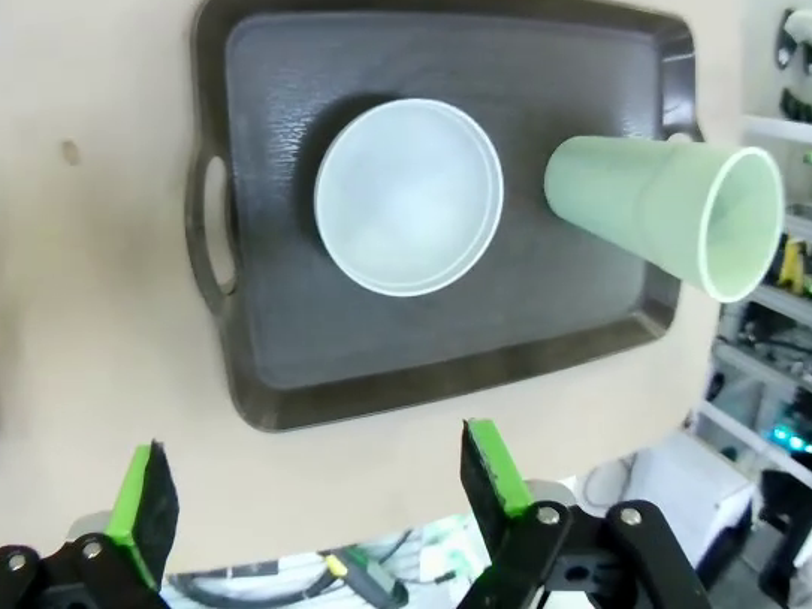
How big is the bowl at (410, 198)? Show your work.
Physical size ≈ 11.6 cm
Opposite edges: (408, 99), (408, 297)
Apparent size = 297 − 99 = 198 px
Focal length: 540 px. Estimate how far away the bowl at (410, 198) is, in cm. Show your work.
Depth = focal length × physical size ÷ apparent size = 540 × 11.6 ÷ 198 = 31.6 cm
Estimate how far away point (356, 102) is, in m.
0.331
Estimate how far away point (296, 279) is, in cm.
35.3
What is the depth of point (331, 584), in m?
0.639
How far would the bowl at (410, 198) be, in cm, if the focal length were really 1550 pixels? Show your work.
Depth = focal length × physical size ÷ apparent size = 1550 × 11.6 ÷ 198 = 90.8 cm
